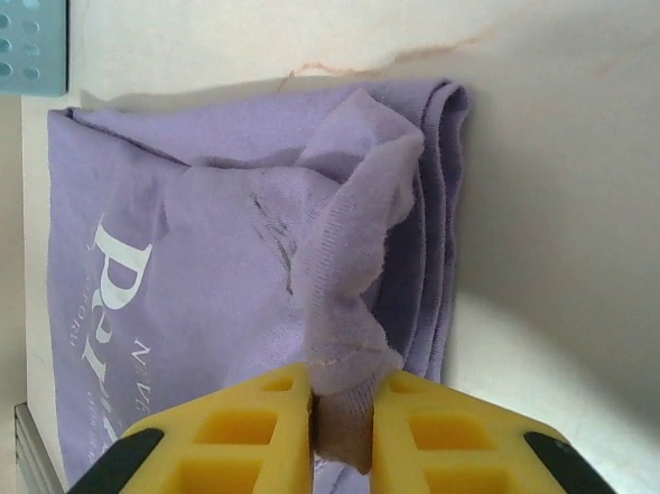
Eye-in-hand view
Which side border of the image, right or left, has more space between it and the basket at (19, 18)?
right
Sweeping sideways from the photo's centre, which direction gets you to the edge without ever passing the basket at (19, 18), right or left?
right
